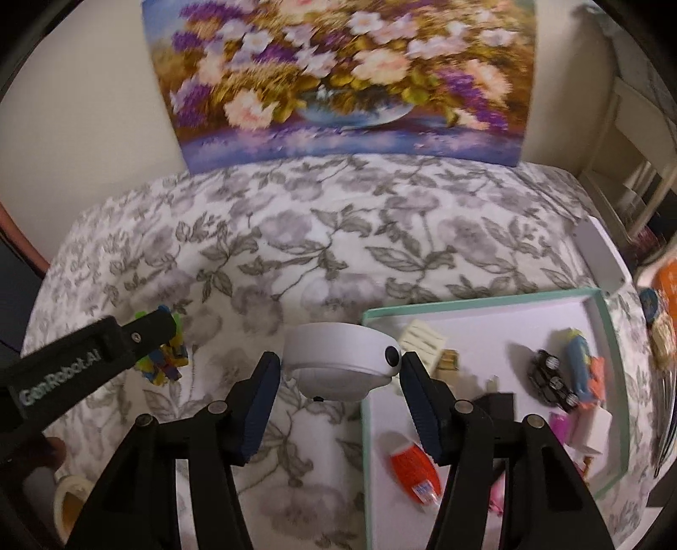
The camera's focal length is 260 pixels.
Is the point at (x=294, y=399) nearer to the camera than the point at (x=532, y=214), or the other way round? Reply in plain English.
Between the point at (x=532, y=214) and the point at (x=294, y=399), the lens is nearest to the point at (x=294, y=399).

Which of the point at (x=334, y=461) and the point at (x=524, y=240) is at the front, depth-wise? Reply in plain English.
Out of the point at (x=334, y=461) and the point at (x=524, y=240), closest to the camera is the point at (x=334, y=461).

What distance is the point at (x=288, y=174) from the camera at? Reply in plain English.
The camera's distance to the point at (x=288, y=174) comes out to 349 mm.

does the point at (x=234, y=226) sit further than 200 mm away from the lens
Write 1 for yes and 0 for no.
1

